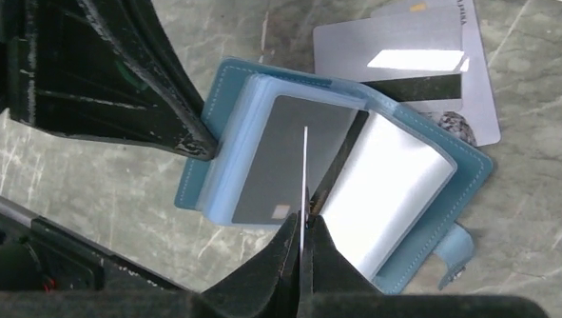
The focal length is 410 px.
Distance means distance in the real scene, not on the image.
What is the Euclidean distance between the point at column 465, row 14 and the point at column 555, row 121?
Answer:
0.069 m
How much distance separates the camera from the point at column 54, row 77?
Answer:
0.179 m
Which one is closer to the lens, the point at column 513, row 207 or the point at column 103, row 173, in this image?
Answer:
the point at column 513, row 207
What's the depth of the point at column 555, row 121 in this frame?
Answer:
0.187 m
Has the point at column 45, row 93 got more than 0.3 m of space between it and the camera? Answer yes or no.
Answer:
no
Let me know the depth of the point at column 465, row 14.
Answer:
0.203 m
